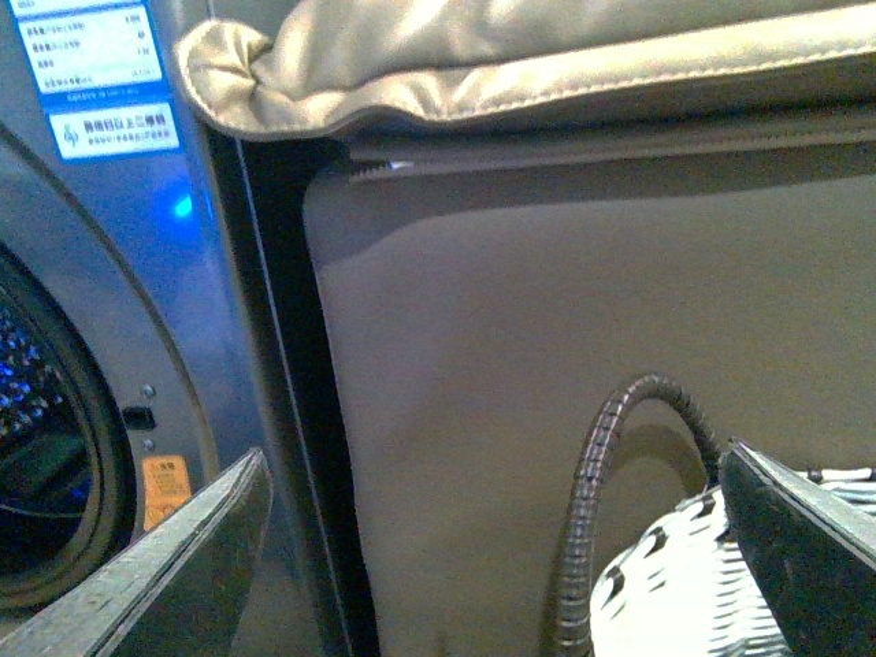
Decreasing the gripper's distance from the black-and-white basket seen at (685, 582) requires a lateral move to the right.
best vertical move in the frame to get away from the grey ribbed hose seen at (591, 467): up
The vertical direction in the picture that takes the black-and-white basket seen at (685, 582) to the grey ribbed hose seen at (591, 467) is up.
In order to be centred horizontally, the grey ribbed hose seen at (591, 467) would have to be shifted to the left.
